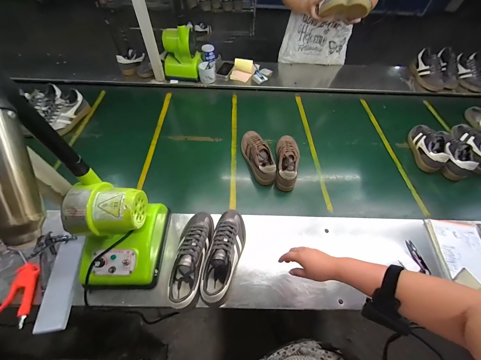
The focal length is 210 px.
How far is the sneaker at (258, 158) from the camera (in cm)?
83.5
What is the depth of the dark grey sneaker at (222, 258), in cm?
57.9
